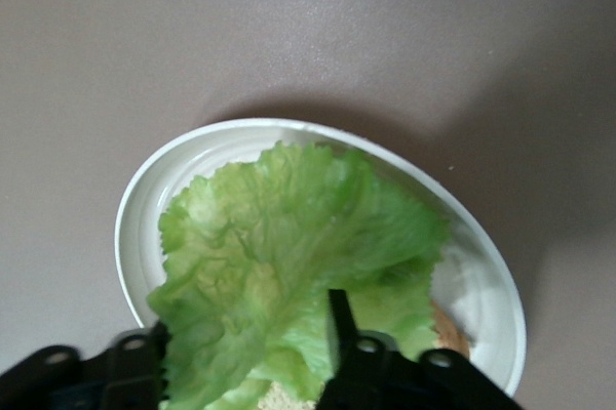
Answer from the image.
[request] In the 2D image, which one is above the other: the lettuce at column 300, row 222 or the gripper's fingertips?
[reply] The lettuce at column 300, row 222
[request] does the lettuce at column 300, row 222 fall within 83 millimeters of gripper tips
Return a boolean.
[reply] True
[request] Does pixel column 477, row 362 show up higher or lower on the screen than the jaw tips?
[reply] Lower
